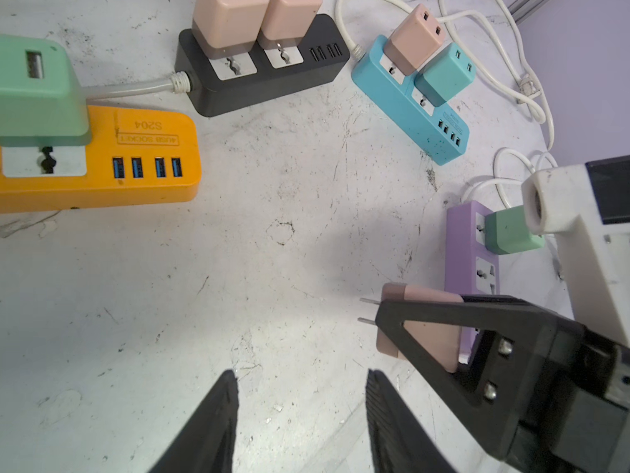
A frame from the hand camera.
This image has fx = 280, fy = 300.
For the socket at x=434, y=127 versus the purple power strip in the camera frame, the vertical direction is up.
The vertical direction in the picture that takes the socket to the green plug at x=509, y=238 is down.
With respect to the purple power strip, the fingertips show up on the left side of the frame.
In the image, the sideways direction toward the socket for the gripper is right.
From the camera's view, the hand is located, with respect to the green plug, on the left.
